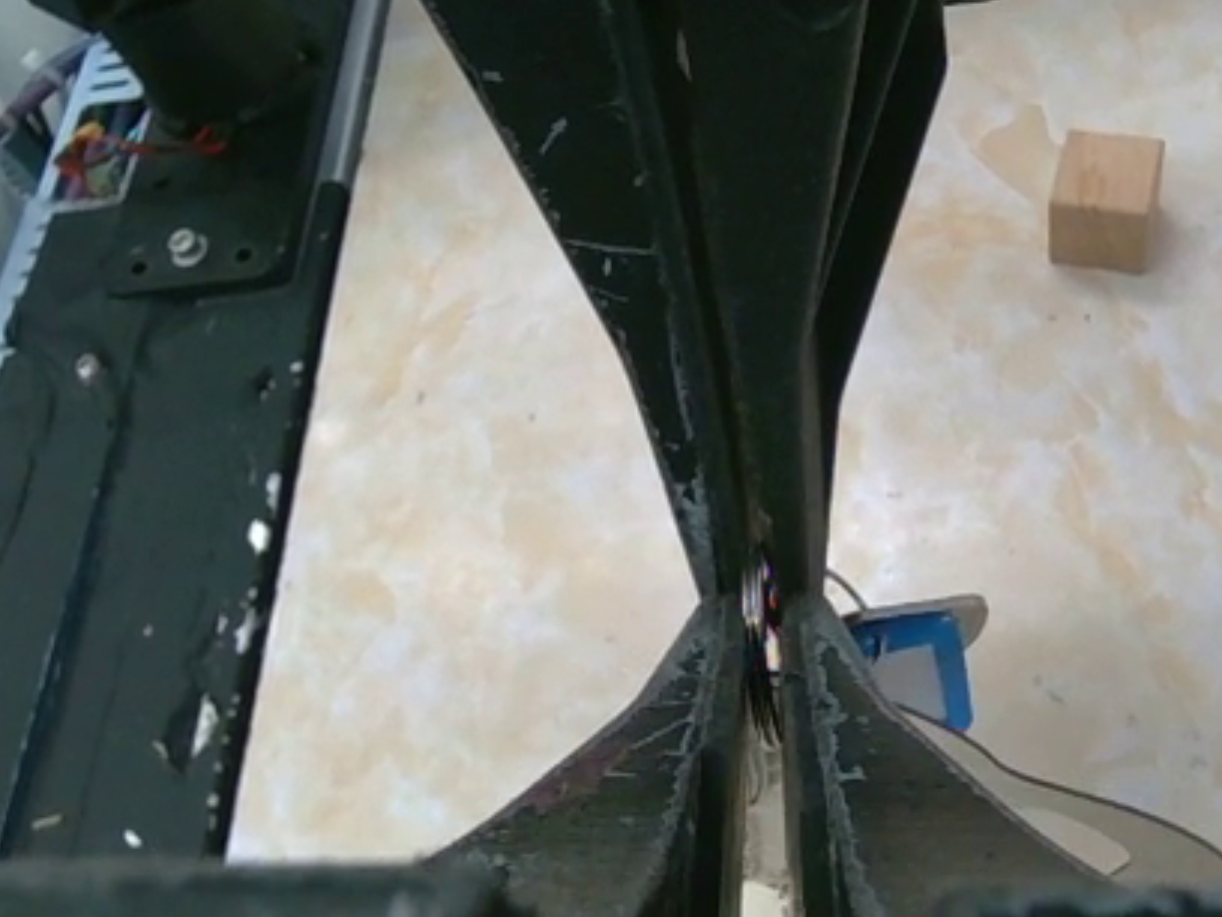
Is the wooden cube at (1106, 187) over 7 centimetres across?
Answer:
No
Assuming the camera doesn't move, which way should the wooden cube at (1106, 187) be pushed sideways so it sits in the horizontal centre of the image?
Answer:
left
